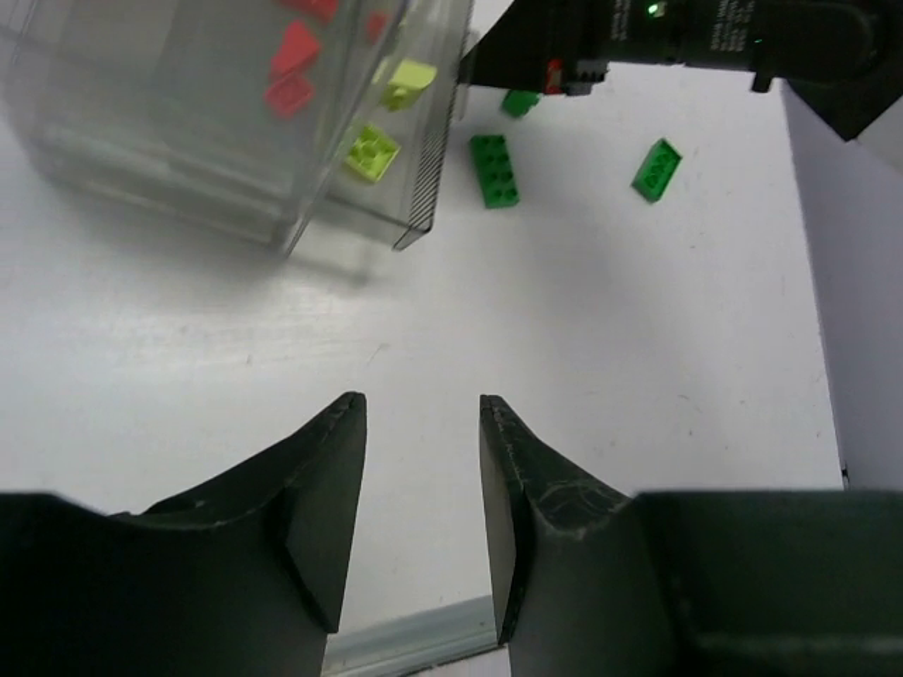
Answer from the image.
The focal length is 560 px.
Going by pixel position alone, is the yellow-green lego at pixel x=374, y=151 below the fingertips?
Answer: no
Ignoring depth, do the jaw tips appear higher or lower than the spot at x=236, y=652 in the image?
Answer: higher
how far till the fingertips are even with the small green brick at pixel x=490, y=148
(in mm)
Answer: about 363 millimeters
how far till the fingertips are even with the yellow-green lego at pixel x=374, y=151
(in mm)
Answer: about 252 millimeters
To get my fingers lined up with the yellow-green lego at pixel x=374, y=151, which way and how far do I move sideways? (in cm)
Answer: 4.1 centimeters left
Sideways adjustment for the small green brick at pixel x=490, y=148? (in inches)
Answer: 1.8 inches right
